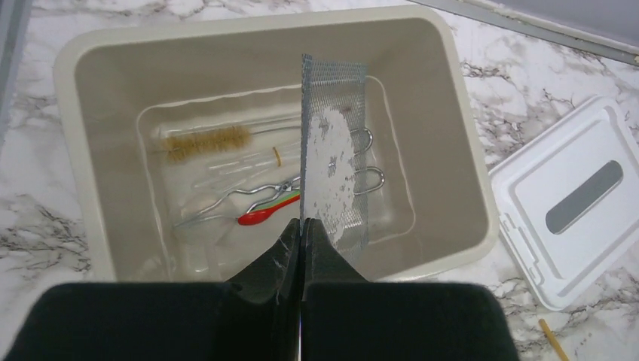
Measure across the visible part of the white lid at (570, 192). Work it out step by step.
Actual span ≈ 21.0 cm
Endpoints: (533, 141), (617, 257)
Apparent span = √((617 - 533)² + (257 - 141)²) = 143 px
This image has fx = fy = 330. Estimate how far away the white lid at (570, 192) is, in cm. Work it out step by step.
Depth = focal length · actual span / apparent span = 330 · 21.0 / 143 = 48.5 cm
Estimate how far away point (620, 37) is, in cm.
52.3
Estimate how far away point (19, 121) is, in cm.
31.2
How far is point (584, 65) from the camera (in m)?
0.51
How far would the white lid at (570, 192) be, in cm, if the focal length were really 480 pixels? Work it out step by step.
Depth = focal length · actual span / apparent span = 480 · 21.0 / 143 = 70.5 cm
